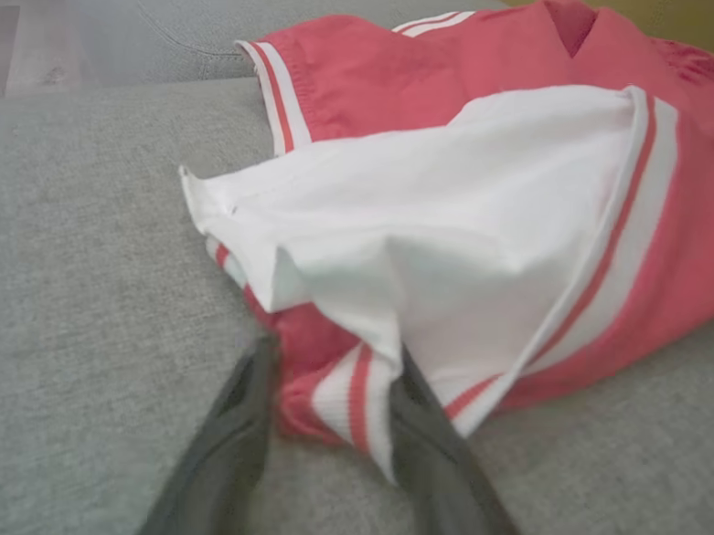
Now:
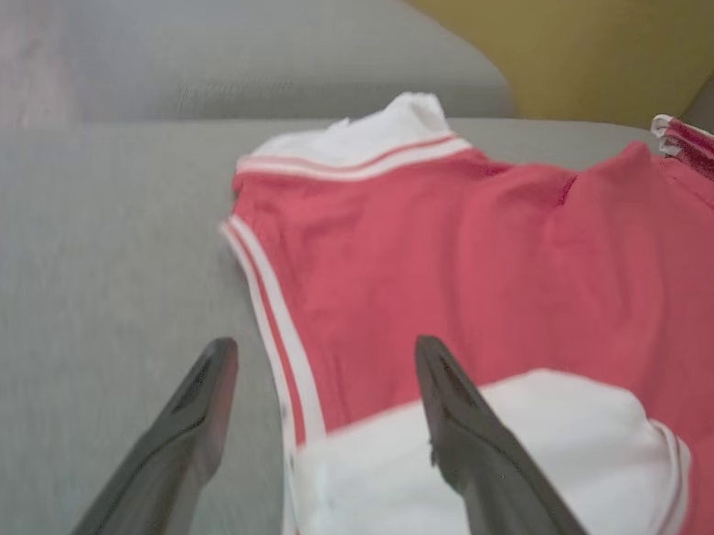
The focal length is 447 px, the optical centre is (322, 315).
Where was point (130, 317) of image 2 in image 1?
[136, 271]
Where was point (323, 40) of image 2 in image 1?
[350, 5]
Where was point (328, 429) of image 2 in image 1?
moved
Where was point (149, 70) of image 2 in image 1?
[163, 51]
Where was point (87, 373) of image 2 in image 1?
[68, 354]
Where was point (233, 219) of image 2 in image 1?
moved
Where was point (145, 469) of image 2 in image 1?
on the gripper
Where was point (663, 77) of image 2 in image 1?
out of view
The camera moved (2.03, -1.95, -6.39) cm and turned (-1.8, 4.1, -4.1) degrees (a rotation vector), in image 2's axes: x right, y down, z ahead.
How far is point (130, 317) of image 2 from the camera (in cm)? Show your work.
In image 1: (136, 271)
Lens distortion: small
Without the rotation = (136, 271) rotated by (1.8, -4.1, 4.1) degrees = (101, 240)
Disparity in y = 240 − 317 = -77 px
Pixels from centre = 240 − 315 = -75 px
Depth = (focal length × move down − pixels from centre × move ahead) / disparity = (447 × (-1.95) − (-75) × (-6.39)) / (-77) = (-871.65 − 479.25) / (-77) = -1350.9 / (-77) = 17.5 cm
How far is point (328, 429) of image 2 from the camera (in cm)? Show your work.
In image 1: it moved, so can't triangulate
Depth by eye ≈ 15.7 cm
